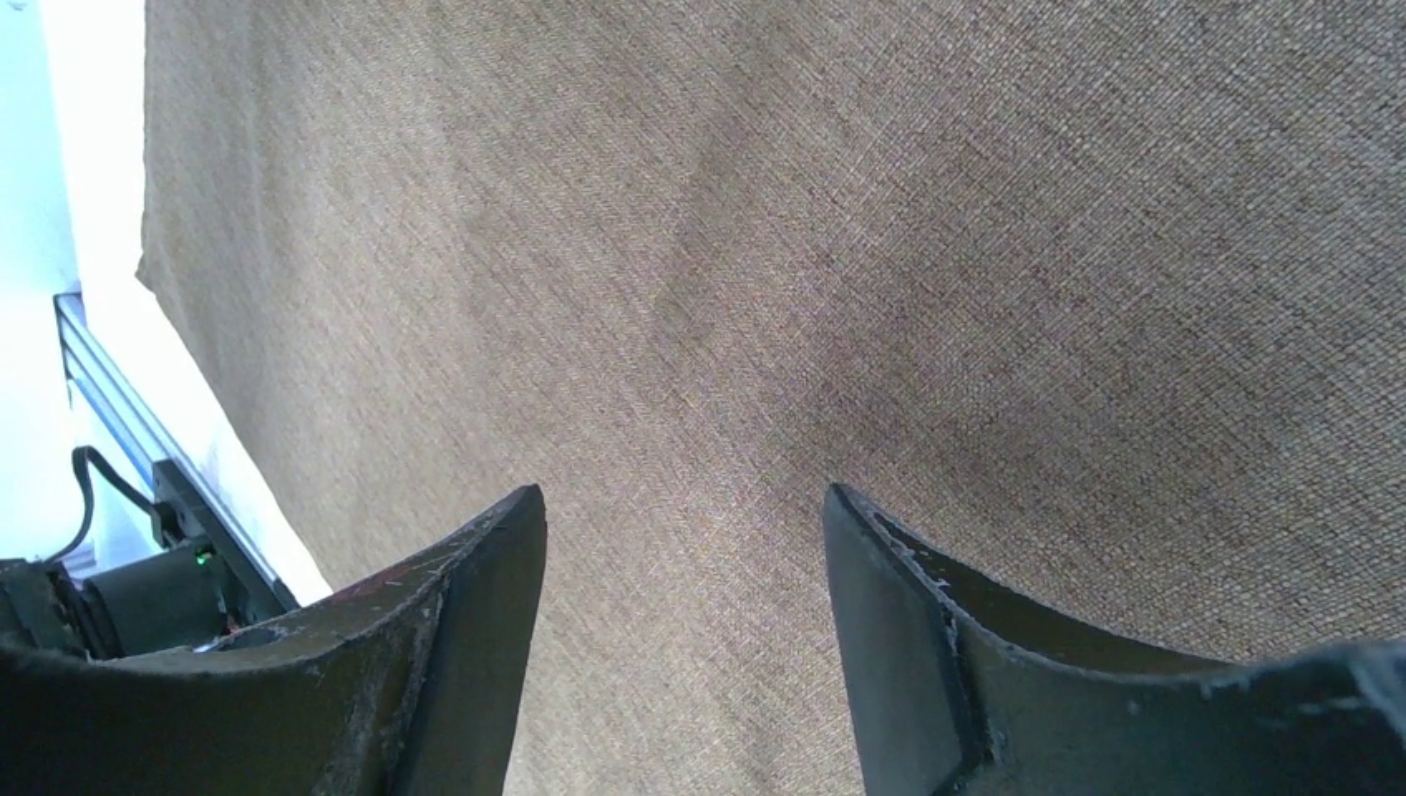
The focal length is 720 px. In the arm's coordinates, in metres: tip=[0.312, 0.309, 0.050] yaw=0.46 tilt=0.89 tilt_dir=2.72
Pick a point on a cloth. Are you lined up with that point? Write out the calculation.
Cloth: at (675, 257)
Spot straight below the gripper: (768, 464)
Gap right in the image ~ -0.027 m
Gap up in the image ~ 0.048 m
Image right, in the arm's axes = (cos(yaw), sin(yaw)) = (cos(0.46), sin(0.46)) = (0.896, 0.444)
Image up, in the arm's axes = (-sin(yaw), cos(yaw)) = (-0.444, 0.896)
Move = gap right * image right + gap up * image up = -0.027 * (0.896, 0.444) + 0.048 * (-0.444, 0.896) = (-0.046, 0.031) m
Goal = tip + move = (0.312, 0.309) + (-0.046, 0.031) = (0.266, 0.340) m
Distance to move = sqrt((-0.046)**2 + 0.031**2) = 0.055 m
Lined up (within 0.02 m)? 0.055 >= 0.02, so no
